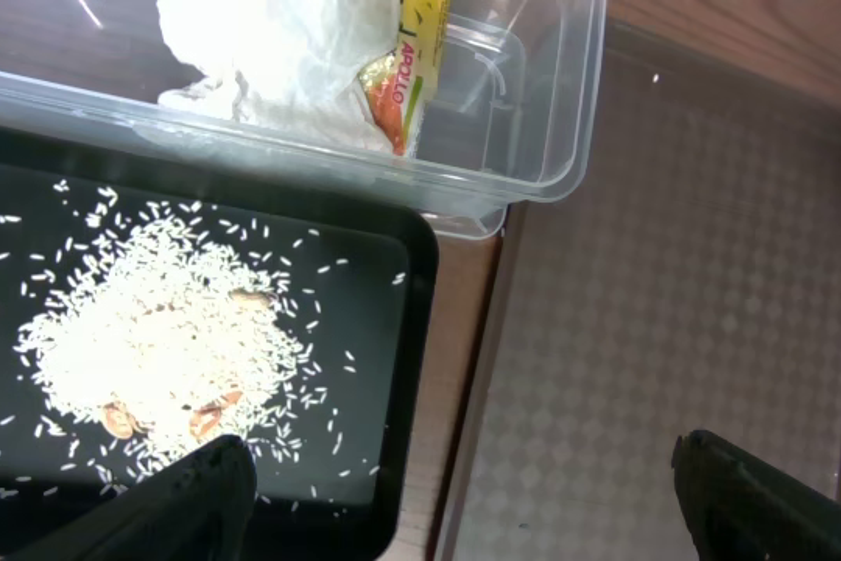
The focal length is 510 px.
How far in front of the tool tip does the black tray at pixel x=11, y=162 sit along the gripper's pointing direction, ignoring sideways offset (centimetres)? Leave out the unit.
19.3
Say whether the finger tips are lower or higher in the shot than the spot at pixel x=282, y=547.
higher
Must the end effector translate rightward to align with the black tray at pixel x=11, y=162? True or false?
false
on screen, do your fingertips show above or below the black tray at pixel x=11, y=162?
below
